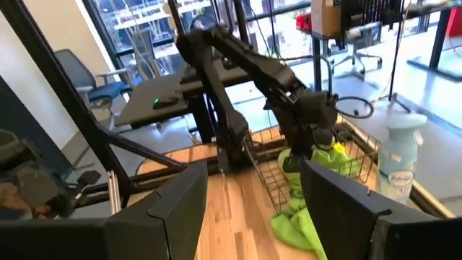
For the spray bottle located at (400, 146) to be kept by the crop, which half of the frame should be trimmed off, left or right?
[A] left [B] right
[A]

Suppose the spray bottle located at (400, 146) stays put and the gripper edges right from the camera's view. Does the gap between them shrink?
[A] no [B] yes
[B]

